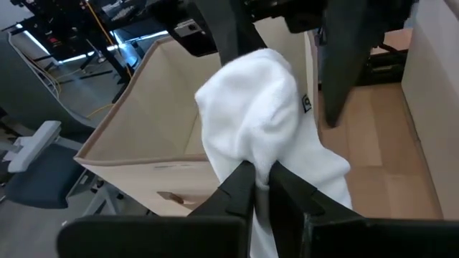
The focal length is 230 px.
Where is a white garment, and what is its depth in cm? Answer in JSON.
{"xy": [261, 114], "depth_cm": 9.8}
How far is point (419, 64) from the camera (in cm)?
34.3
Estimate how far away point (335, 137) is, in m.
0.41
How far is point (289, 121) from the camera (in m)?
0.10
